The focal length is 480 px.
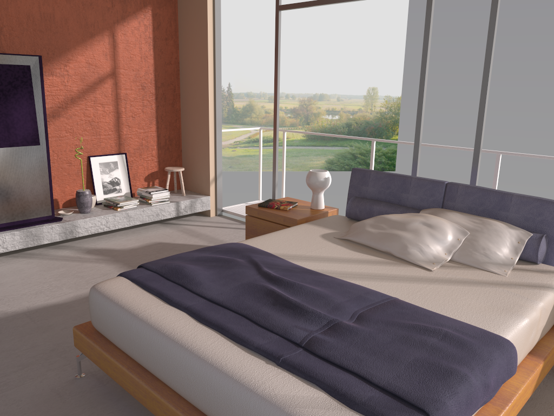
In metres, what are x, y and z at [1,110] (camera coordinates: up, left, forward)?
(0.87, 2.47, 4.30)

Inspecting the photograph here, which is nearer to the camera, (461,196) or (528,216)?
(528,216)

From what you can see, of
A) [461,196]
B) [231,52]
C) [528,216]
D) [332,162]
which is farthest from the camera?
[332,162]

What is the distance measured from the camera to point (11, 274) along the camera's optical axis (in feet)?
13.5

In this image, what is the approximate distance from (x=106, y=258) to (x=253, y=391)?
3.24 m

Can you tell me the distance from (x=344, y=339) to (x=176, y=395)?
30.3 inches

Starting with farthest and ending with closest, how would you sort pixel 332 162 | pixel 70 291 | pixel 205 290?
1. pixel 332 162
2. pixel 70 291
3. pixel 205 290

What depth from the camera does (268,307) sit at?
7.40ft

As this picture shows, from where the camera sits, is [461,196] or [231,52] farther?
[231,52]

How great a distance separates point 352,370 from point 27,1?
4.73 metres

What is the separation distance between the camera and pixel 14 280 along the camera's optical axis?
401cm

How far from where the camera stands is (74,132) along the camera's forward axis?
523 centimetres

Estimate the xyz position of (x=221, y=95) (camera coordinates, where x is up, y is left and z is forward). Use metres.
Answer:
(1.36, 0.68, 5.81)

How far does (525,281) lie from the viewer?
2713 millimetres

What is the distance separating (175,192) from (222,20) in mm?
17256

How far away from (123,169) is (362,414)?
4740 mm

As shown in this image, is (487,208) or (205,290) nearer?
(205,290)

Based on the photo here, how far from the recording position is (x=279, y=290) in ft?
7.96

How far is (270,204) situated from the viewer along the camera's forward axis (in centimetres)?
430

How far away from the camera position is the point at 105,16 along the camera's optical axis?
5234 millimetres

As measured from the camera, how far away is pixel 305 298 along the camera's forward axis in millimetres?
2361

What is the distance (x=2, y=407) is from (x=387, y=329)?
1.97 meters

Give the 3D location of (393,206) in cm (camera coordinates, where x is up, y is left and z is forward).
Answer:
(1, -89, 365)
